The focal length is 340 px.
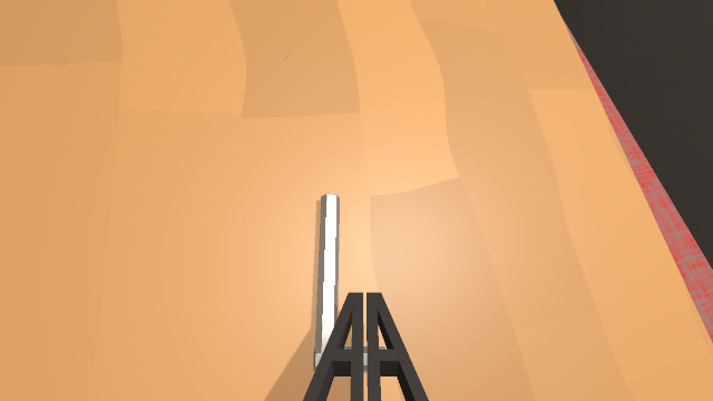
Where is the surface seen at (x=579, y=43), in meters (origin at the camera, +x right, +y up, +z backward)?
(0.356, 0.250, -0.550)

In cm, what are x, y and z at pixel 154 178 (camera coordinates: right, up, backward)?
(-7.8, 0.8, -13.3)

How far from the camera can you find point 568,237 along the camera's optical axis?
6.46 inches

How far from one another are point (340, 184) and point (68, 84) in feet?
0.384

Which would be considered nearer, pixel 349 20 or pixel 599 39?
pixel 349 20

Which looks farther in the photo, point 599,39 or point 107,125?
point 599,39

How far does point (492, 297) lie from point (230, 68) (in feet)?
0.507

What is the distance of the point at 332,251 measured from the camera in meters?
0.131

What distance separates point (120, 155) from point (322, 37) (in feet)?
0.355

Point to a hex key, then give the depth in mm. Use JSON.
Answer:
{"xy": [329, 276], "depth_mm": 127}

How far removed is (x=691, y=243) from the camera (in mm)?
179

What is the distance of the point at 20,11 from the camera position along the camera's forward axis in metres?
0.146

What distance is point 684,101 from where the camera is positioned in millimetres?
437

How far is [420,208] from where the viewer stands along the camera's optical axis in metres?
0.153

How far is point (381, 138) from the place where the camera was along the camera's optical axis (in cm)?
16.2

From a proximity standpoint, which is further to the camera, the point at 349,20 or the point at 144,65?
the point at 349,20

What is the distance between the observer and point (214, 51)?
16.0 cm

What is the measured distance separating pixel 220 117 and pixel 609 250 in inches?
7.55
